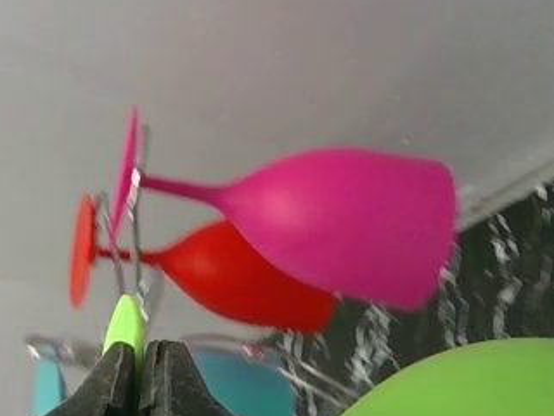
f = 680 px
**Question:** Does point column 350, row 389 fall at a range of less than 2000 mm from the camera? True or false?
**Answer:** True

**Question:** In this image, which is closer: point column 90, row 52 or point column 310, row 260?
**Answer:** Point column 310, row 260

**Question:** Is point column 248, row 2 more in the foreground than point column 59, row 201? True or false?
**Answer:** True

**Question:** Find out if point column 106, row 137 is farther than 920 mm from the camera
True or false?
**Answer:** False

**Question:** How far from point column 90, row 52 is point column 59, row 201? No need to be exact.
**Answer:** 223 mm

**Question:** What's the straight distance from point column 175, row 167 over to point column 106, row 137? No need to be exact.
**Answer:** 71 mm

